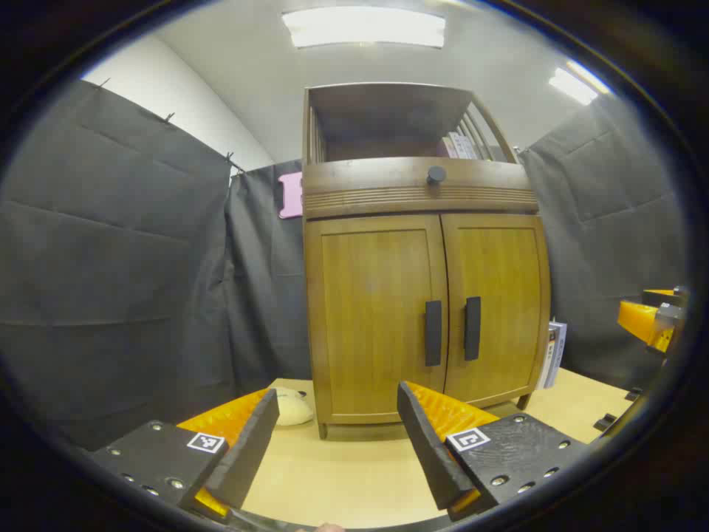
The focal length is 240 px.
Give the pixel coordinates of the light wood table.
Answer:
[337,479]

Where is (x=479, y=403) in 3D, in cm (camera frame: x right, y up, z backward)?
(22.9, -26.8, -30.5)

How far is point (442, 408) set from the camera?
9.2cm

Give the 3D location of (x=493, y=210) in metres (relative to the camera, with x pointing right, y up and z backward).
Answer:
(0.237, 0.106, -0.340)

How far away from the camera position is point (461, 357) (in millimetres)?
318

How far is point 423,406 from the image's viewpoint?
98mm

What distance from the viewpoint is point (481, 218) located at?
0.335 meters

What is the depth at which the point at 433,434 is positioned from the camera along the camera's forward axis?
0.070 metres

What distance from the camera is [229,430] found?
6.7cm

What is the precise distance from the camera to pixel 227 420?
0.248ft

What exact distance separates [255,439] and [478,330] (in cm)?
32.9

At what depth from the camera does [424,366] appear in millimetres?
319
